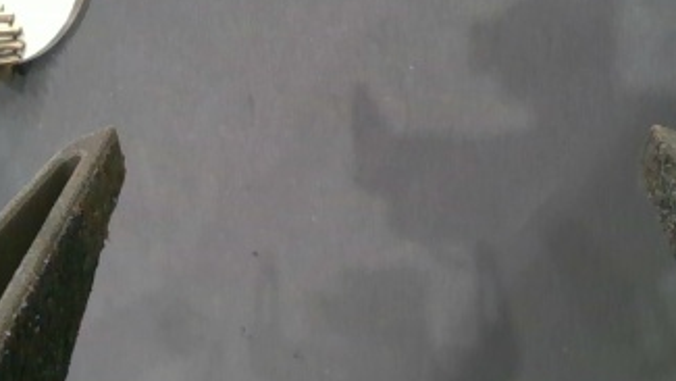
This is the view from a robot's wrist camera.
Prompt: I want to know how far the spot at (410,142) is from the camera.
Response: The camera is 31.3 centimeters from the spot at (410,142).

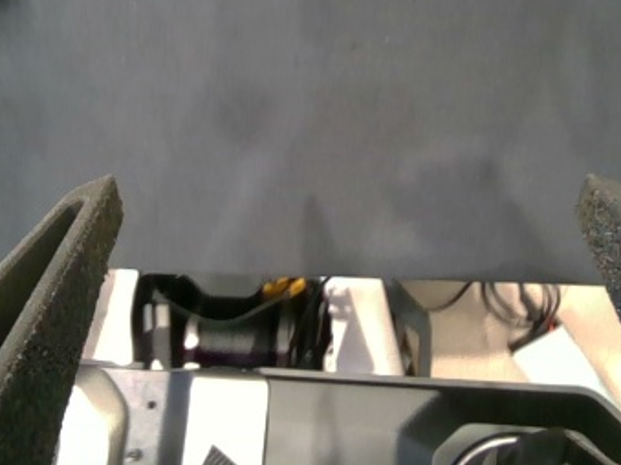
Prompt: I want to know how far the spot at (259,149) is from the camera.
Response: The camera is 32.8 centimeters from the spot at (259,149).

